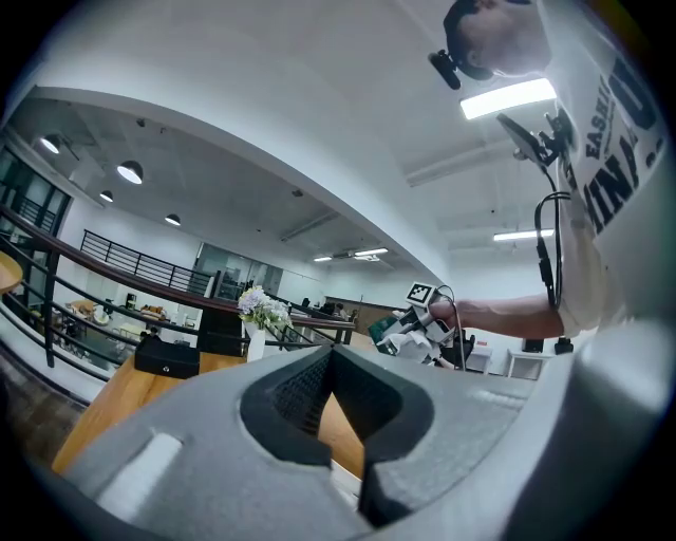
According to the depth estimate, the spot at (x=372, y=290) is 562 cm from the camera.
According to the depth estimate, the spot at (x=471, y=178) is 199 cm from the camera.
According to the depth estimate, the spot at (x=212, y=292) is 511 cm from the camera.
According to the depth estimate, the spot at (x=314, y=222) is 464 cm from the camera.
